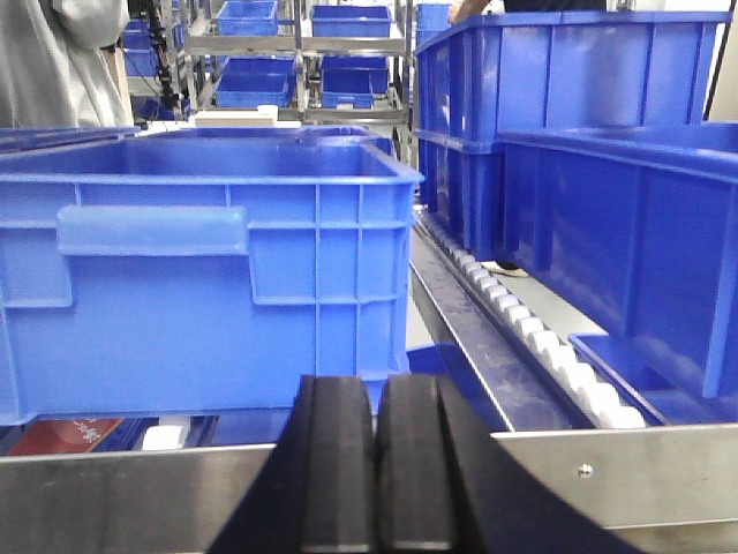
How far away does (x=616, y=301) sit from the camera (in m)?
0.464

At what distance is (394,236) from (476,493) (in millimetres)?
279

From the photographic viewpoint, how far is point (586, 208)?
20.43 inches

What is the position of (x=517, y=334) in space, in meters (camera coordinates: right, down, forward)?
(0.140, 0.072, 0.538)

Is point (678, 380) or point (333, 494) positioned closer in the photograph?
point (333, 494)

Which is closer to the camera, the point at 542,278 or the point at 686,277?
the point at 686,277

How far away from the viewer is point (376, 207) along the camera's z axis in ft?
1.118

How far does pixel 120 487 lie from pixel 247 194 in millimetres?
174

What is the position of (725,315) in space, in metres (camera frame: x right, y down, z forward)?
(0.211, 0.035, 0.340)

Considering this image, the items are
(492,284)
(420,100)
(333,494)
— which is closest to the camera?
(333,494)

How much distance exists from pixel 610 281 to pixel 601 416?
0.430 ft

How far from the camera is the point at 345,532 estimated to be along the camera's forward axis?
2.78 inches

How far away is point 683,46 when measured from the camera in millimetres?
716

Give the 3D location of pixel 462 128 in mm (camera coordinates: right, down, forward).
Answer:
(132, -179, 796)

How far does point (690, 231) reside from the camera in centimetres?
36.7

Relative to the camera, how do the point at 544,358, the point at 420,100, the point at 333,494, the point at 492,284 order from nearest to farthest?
the point at 333,494 < the point at 544,358 < the point at 492,284 < the point at 420,100

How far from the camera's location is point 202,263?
1.124ft

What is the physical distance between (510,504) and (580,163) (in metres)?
0.499

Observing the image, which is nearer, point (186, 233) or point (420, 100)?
point (186, 233)

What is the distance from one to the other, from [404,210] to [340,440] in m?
0.263

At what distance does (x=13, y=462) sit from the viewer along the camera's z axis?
303 mm

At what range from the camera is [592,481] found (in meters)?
0.337

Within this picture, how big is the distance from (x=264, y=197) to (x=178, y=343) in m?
0.110
